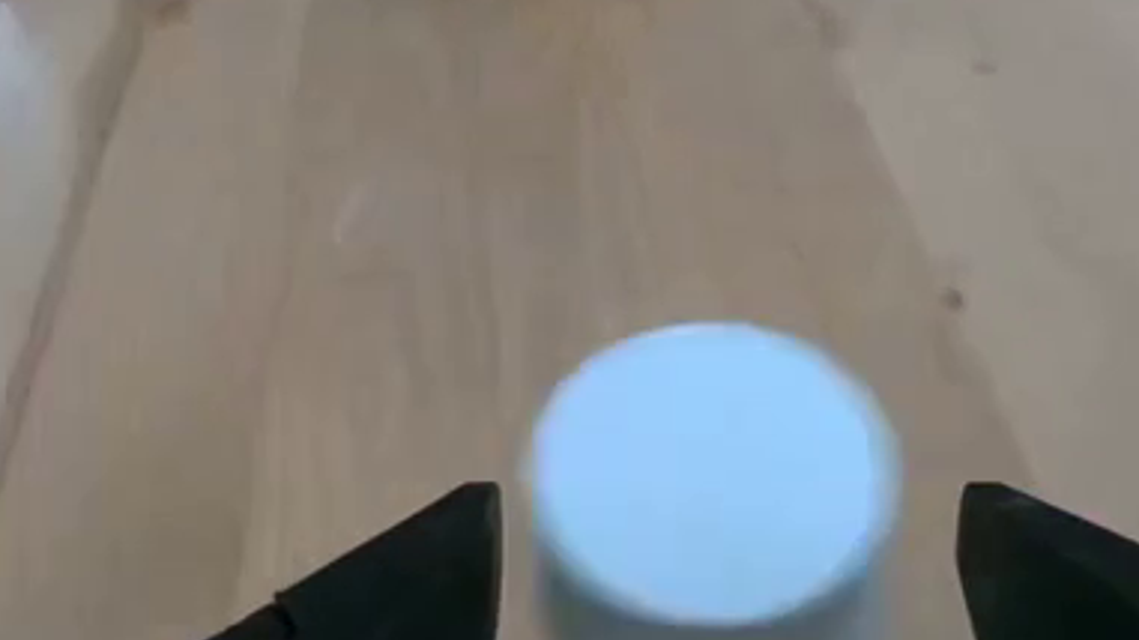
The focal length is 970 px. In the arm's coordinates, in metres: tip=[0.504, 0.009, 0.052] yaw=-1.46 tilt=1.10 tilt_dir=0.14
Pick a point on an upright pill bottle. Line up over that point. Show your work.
Upright pill bottle: pixel (712, 557)
Spot straight below the gripper: (724, 519)
Gap right in the picture ≈ -0.001 m
Gap up in the picture ≈ -0.013 m
Picture right, in the arm's axes = (cos(yaw), sin(yaw)) = (cos(-1.46), sin(-1.46)) = (0.111, -0.994)
Picture up, in the arm's axes = (-sin(yaw), cos(yaw)) = (0.994, 0.111)
Move = gap right * picture right + gap up * picture up = -0.001 * (0.111, -0.994) + (-0.013) * (0.994, 0.111) = (-0.013, 0.000) m
Target = tip + move = (0.504, 0.009) + (-0.013, 0.000) = (0.491, 0.009) m
Distance to move = sqrt((-0.013)^2 + 0.000^2) = 0.013 m
Lined up already (within 0.02 m)? 0.013 < 0.02, so yes
